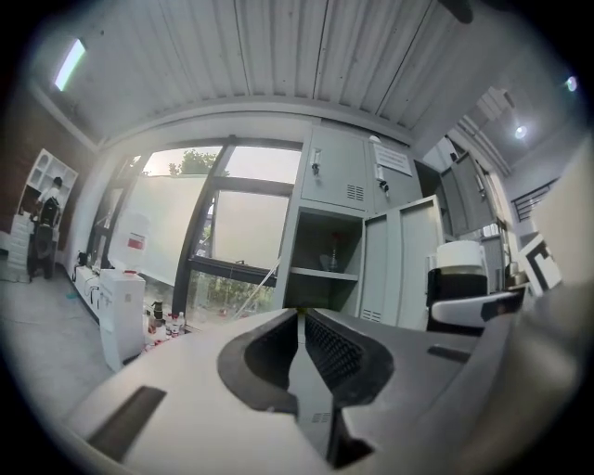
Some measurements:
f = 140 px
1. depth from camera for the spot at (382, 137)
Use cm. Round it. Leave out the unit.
122
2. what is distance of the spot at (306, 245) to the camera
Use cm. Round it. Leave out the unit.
77
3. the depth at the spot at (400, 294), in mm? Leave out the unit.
301
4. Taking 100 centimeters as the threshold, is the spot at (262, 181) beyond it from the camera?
yes
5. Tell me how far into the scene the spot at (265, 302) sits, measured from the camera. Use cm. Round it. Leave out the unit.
114
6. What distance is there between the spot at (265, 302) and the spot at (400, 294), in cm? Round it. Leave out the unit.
109
